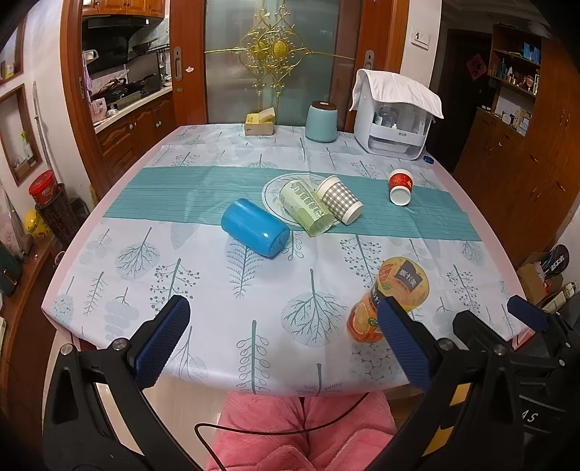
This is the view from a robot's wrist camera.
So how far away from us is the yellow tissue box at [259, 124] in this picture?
About 90.1 centimeters.
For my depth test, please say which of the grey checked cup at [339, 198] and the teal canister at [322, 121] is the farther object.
The teal canister, I'd say.
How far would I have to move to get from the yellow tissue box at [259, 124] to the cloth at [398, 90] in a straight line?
They're about 61.2 centimeters apart.
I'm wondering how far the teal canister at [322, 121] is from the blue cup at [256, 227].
~65.1 centimeters
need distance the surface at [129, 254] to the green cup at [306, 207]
That's roughly 43.4 centimeters.
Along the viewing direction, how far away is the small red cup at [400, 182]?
60.4 centimeters or so.
